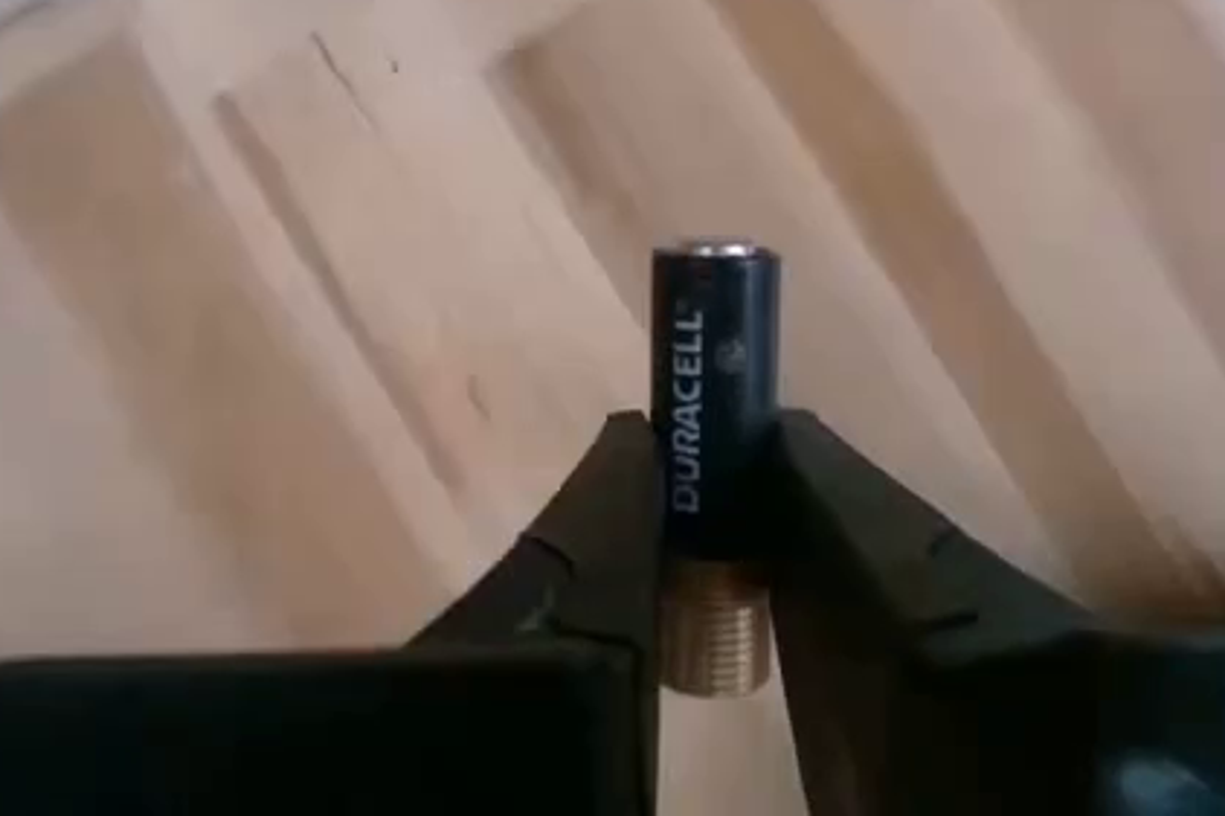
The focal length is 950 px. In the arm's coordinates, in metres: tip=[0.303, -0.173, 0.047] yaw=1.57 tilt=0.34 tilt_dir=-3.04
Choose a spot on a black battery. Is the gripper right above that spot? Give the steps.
Black battery: at (701, 378)
Going straight down, the gripper lands at: (690, 391)
Gap right in the picture ≈ -0.002 m
Gap up in the picture ≈ 0.010 m
Picture right, in the arm's axes = (cos(yaw), sin(yaw)) = (cos(1.57), sin(1.57)) = (0.001, 1.000)
Picture up, in the arm's axes = (-sin(yaw), cos(yaw)) = (-1.000, 0.001)
Move = gap right × picture right + gap up × picture up = -0.002 × (0.001, 1.000) + 0.010 × (-1.000, 0.001) = (-0.010, -0.002) m
Target = tip + move = (0.303, -0.173) + (-0.010, -0.002) = (0.293, -0.175) m
Distance to move = √((-0.010)² + (-0.002)²) = 0.010 m
Lined up (within 0.02 m)? 0.010 < 0.02, so yes
